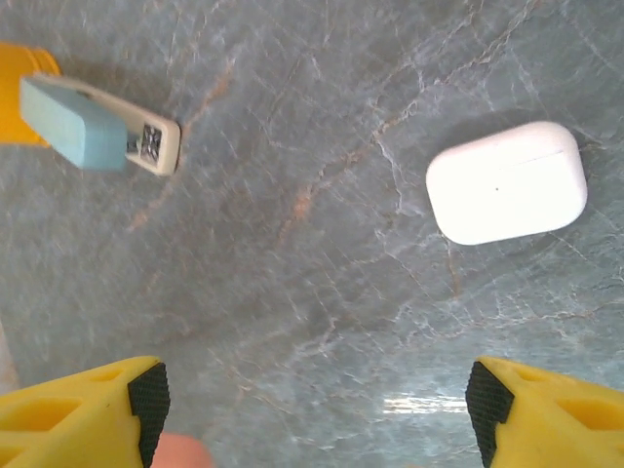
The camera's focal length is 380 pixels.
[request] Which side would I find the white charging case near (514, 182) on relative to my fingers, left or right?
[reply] I'd say right.
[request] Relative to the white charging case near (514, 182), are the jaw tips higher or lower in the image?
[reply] In the image, the jaw tips appear lower than the white charging case near (514, 182).
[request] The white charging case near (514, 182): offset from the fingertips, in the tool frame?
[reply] Move the gripper 79mm to the right, 23mm up and 77mm forward.
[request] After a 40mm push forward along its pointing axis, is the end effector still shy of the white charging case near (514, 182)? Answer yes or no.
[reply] Yes.
